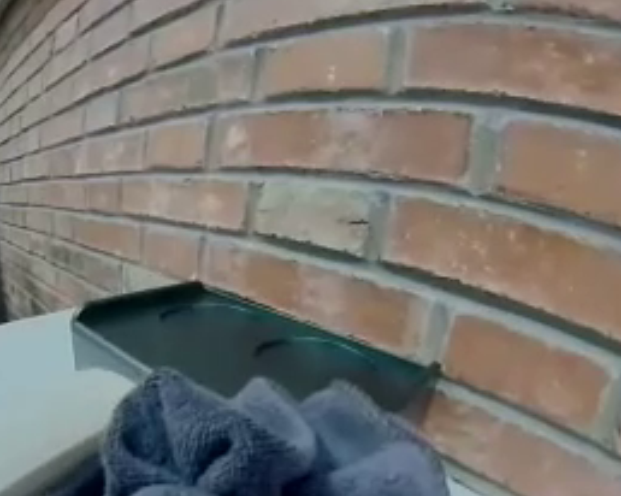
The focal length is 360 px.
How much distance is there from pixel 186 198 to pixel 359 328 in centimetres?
23.8

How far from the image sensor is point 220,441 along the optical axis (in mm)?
72

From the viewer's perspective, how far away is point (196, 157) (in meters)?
0.381

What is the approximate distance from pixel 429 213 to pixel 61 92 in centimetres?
68.6

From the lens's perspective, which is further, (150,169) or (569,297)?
(150,169)

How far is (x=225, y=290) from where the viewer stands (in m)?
0.364

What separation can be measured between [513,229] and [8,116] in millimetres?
1193

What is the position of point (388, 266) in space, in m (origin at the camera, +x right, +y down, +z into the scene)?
(0.056, 0.012, 0.266)

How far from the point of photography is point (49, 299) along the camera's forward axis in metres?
0.725

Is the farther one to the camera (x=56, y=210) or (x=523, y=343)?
(x=56, y=210)

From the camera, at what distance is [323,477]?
0.081 m

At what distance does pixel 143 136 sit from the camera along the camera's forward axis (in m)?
0.439

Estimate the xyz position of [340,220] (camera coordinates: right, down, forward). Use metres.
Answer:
(0.023, -0.021, 0.288)

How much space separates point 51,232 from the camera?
26.21 inches

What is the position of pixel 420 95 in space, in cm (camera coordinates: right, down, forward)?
(7.3, -10.4, 25.3)

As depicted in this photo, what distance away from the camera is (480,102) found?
231mm

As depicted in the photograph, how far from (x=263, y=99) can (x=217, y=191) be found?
9.6cm

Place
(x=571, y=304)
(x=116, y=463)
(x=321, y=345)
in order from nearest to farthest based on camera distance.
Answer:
(x=116, y=463)
(x=571, y=304)
(x=321, y=345)

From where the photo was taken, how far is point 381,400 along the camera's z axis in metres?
0.203

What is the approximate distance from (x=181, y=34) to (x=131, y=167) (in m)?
0.174

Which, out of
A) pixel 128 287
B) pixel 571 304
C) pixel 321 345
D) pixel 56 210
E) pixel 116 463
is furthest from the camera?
pixel 56 210

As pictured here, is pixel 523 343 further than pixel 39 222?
No

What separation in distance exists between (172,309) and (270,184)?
14.1 cm
